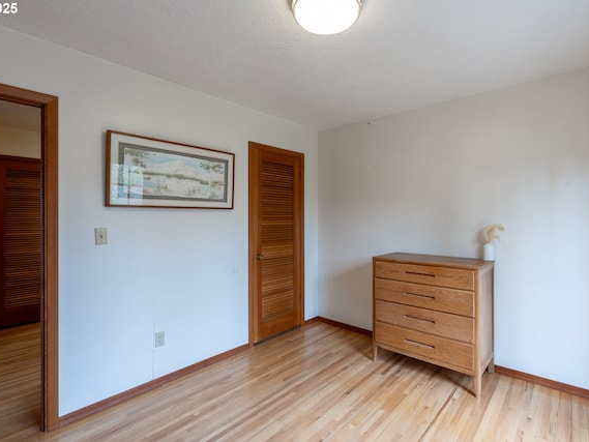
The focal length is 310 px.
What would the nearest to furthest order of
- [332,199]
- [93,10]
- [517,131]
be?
1. [93,10]
2. [517,131]
3. [332,199]

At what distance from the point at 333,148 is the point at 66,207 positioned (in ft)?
8.76

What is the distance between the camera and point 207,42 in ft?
6.12

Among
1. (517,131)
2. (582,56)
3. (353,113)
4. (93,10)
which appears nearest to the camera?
(93,10)

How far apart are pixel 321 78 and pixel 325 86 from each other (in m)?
0.16

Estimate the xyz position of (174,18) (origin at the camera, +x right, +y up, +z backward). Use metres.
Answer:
(-0.63, 1.06, -1.63)

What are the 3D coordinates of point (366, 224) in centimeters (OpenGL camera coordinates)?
(79, -3, -337)

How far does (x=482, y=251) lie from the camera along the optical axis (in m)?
2.56

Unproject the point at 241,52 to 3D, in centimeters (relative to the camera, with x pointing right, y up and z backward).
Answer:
(-33, 107, -197)

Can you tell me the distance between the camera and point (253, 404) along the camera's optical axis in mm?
2150

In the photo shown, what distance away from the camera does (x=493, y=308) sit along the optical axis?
100 inches

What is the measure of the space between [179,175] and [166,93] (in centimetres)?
64

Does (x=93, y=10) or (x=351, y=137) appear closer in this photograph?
(x=93, y=10)

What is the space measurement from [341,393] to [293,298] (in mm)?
1383

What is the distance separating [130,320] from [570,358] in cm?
320

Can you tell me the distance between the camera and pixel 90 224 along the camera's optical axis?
2.05 metres

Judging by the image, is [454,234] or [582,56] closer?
[582,56]

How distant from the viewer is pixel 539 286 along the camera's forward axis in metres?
2.33

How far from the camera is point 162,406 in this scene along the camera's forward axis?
2132 millimetres

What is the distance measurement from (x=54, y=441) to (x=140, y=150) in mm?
1833

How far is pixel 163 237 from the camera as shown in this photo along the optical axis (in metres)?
2.41

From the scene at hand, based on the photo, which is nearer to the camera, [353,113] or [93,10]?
[93,10]

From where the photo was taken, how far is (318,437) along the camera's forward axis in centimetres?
182
